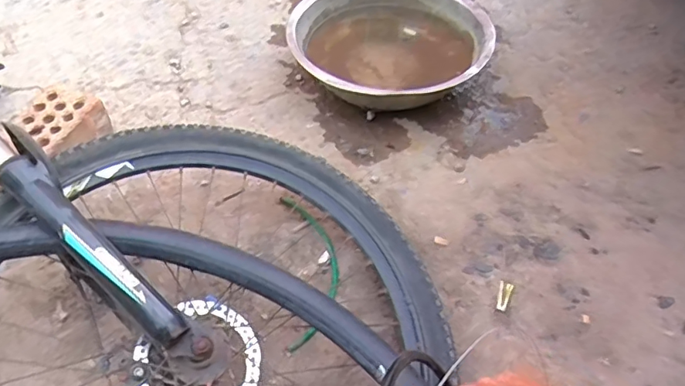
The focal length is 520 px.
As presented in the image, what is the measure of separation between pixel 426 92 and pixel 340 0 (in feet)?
1.09

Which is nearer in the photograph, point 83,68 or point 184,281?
point 184,281

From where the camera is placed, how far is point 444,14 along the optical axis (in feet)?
3.48

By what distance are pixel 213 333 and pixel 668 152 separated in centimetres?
84.3

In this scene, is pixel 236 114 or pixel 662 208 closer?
pixel 662 208

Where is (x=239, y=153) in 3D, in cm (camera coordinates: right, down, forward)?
(-15.1, -5.7, 75.0)

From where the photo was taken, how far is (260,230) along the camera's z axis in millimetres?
832

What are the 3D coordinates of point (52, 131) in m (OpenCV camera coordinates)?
(-0.490, -0.104, 0.855)

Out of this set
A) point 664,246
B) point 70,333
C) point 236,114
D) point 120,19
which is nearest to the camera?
point 70,333

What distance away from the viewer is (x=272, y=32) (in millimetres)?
1148

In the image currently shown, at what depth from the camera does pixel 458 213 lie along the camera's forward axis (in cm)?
87.2

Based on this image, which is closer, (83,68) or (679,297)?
(679,297)

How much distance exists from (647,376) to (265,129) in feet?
2.31

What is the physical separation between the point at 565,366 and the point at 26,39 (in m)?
1.25

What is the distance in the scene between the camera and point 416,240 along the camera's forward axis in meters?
0.83

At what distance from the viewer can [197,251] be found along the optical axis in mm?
628

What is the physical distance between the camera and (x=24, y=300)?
760 millimetres

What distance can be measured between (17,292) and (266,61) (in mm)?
635

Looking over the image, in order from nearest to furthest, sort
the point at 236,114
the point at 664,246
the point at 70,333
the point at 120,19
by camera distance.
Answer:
the point at 70,333 → the point at 664,246 → the point at 236,114 → the point at 120,19

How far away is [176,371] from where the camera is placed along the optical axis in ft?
1.91

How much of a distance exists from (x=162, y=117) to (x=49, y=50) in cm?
36.2

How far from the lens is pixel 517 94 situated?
1037 millimetres

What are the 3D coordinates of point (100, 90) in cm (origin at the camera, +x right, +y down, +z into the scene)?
(-50.3, -21.3, 105.2)
